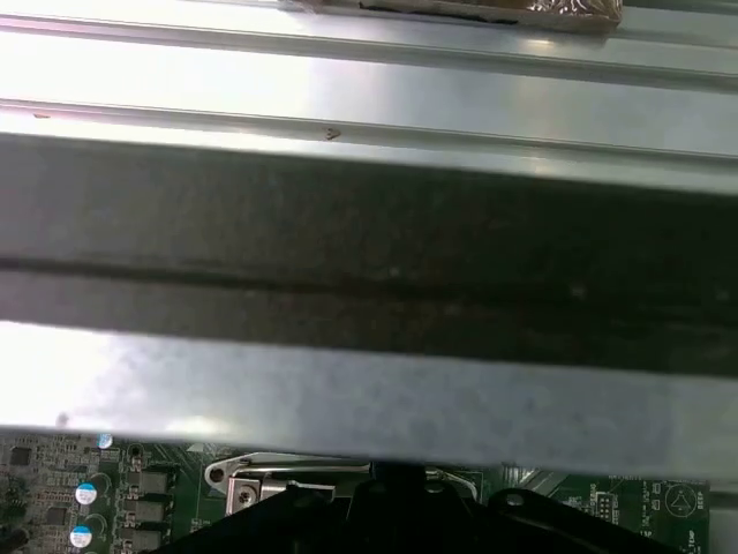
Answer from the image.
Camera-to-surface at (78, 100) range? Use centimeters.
20.6
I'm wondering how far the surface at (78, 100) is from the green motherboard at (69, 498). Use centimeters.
16.9
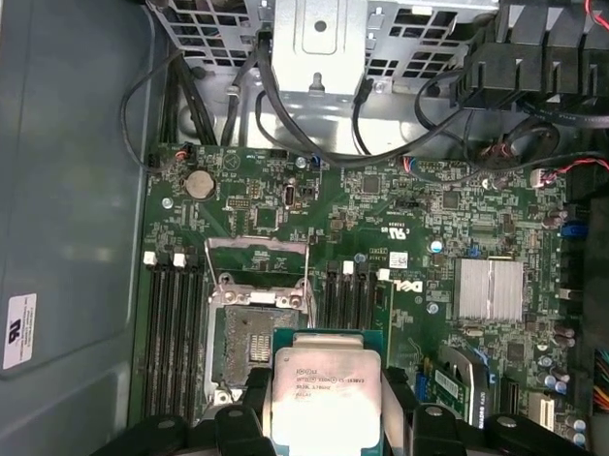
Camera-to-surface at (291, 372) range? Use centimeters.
15.3
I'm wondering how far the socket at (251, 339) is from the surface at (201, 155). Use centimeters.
13.7
